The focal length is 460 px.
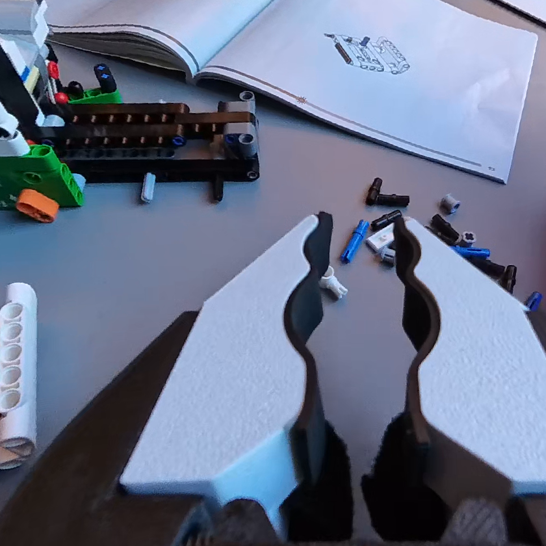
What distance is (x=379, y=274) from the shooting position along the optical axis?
0.664 feet

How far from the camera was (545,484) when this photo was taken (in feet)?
0.185

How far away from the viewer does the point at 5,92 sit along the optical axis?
0.196 metres

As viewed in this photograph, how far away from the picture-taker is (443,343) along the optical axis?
0.081 metres

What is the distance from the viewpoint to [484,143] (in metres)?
0.247

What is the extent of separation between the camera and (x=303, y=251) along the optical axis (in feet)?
0.378

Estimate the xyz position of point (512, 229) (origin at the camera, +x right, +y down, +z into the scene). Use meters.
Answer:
(0.124, -0.023, 0.212)

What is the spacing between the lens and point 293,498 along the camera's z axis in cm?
15.4

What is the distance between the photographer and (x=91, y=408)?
82 mm

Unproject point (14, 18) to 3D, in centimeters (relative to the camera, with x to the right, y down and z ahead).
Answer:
(-10.1, -10.5, 21.4)

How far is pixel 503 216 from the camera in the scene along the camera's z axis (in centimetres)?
21.7

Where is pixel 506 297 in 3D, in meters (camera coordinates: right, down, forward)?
(0.051, 0.005, 0.089)
